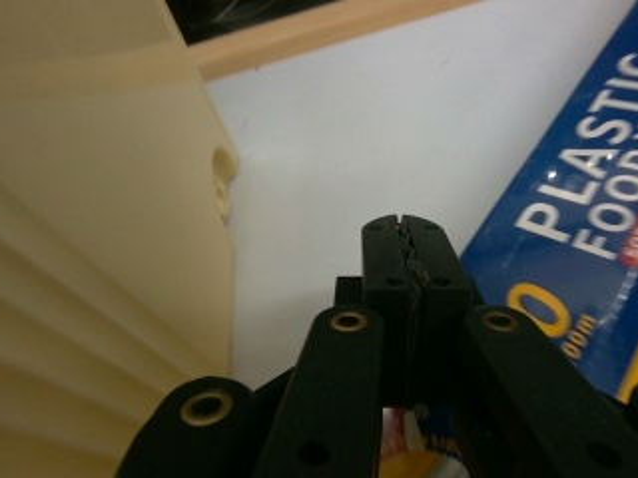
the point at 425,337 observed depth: 7.9 cm.
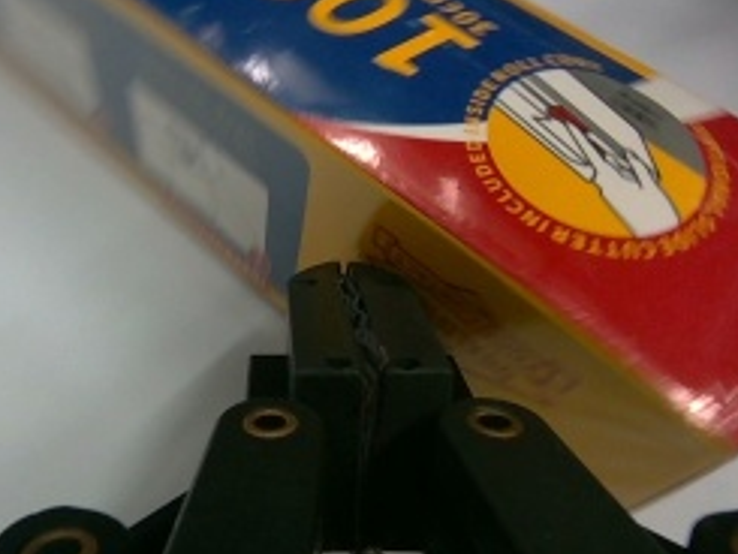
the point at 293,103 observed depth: 9.1 cm.
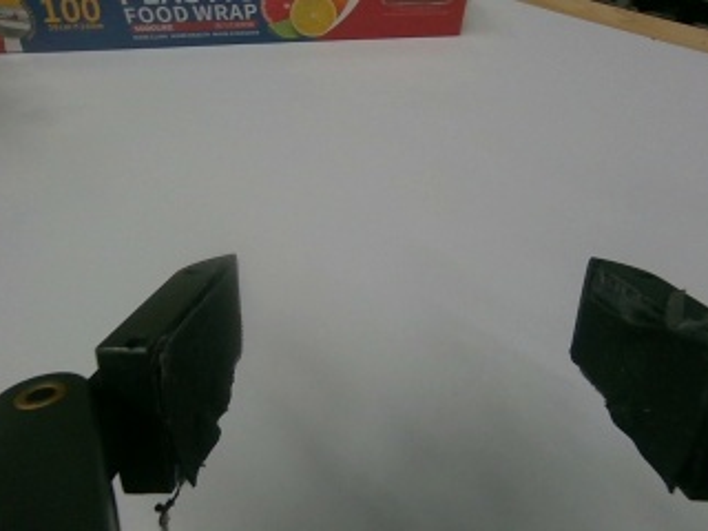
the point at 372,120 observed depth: 27.9 cm.
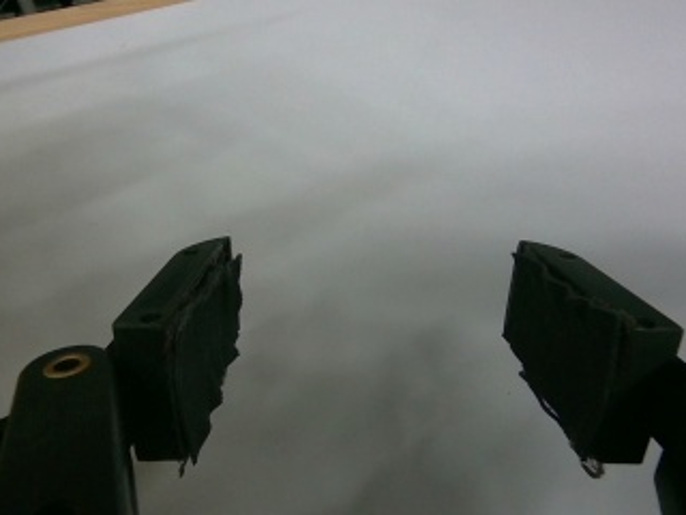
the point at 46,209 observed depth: 22.4 cm.
